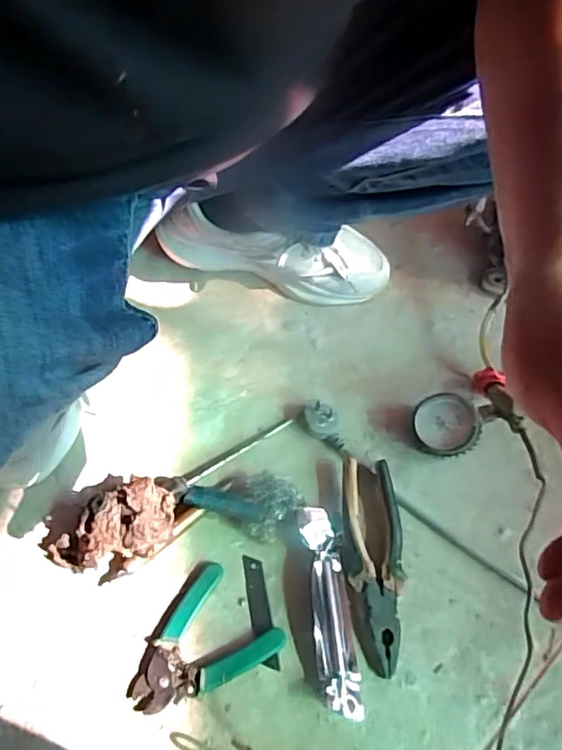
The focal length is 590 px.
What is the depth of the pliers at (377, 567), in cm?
55.4
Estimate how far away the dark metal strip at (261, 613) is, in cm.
53.9
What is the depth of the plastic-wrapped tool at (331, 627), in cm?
53.2
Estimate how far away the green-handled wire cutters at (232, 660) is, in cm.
51.5
